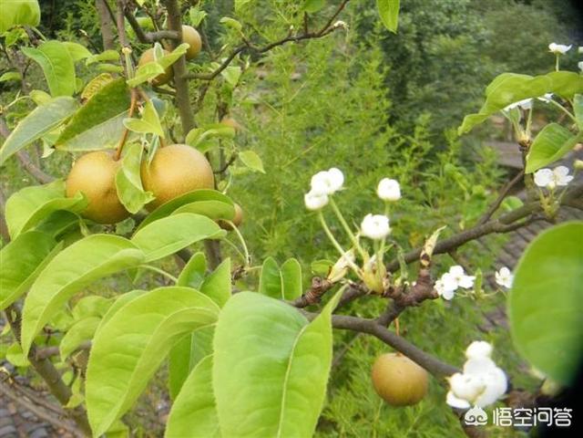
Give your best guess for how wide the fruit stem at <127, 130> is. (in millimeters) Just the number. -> 4
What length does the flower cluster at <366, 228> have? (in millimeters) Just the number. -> 102
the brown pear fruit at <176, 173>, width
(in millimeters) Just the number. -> 63
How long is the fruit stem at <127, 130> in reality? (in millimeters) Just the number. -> 66
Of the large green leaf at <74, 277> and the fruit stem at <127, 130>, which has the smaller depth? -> large green leaf
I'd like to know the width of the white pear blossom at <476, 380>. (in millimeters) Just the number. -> 43
